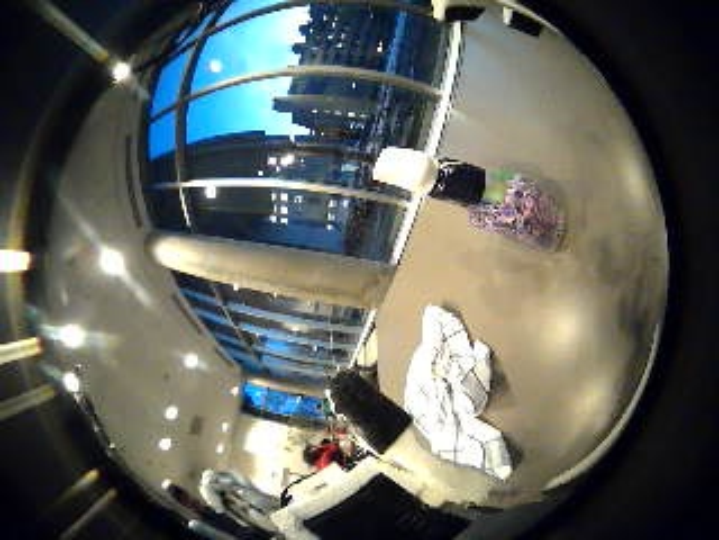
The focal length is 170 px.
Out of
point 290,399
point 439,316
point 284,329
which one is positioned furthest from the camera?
point 290,399

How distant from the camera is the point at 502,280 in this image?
244mm

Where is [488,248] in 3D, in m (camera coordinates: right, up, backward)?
(0.260, 0.035, -0.287)

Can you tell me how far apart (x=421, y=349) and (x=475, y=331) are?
126 mm

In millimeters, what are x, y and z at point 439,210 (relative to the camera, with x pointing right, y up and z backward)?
(265, 183, -511)

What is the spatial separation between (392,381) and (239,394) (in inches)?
297.01

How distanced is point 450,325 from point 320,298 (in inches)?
65.50

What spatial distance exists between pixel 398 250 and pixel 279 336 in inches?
145.44

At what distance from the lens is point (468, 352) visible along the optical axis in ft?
0.893

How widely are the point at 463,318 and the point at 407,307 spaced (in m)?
0.330

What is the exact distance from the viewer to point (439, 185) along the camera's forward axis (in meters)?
0.142

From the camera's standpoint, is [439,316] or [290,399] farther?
[290,399]

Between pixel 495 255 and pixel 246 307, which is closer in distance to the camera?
pixel 495 255

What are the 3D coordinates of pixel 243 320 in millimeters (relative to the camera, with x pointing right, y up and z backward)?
(-2972, -1416, -3759)

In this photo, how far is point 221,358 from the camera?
405.0 centimetres

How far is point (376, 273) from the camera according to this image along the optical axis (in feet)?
6.135

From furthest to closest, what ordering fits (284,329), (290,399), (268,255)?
(290,399), (284,329), (268,255)

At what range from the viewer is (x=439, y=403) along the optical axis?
0.856ft

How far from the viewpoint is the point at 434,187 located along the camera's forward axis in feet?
0.485

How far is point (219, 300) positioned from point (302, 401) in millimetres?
5116

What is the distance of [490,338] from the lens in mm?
241

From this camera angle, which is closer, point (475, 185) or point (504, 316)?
point (475, 185)

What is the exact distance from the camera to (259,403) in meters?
4.813
